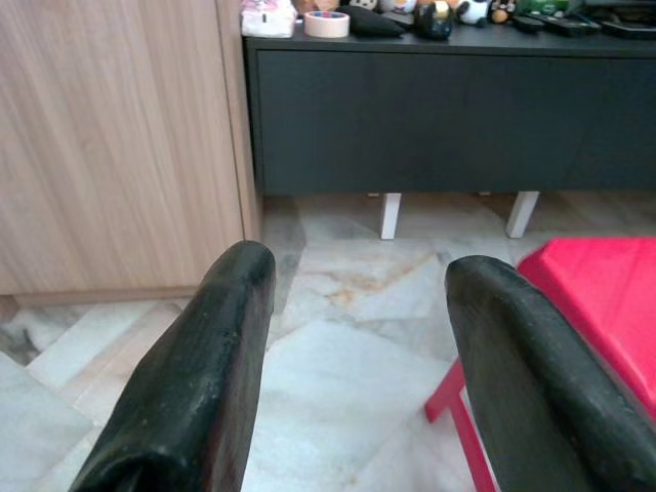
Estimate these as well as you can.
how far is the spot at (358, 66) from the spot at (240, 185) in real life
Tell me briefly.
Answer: They're about 34.3 centimeters apart.
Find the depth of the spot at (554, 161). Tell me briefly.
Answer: It's 101.7 centimeters away.
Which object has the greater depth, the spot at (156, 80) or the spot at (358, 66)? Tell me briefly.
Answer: The spot at (358, 66), it's more distant.
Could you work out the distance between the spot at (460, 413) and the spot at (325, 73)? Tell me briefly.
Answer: Looks like 68.6 centimeters.
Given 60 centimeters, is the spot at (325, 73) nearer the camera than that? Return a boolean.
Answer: false
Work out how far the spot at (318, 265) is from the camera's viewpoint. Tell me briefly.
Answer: Roughly 114.4 centimeters.
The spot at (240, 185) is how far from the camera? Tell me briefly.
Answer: It's 78.5 centimeters away.
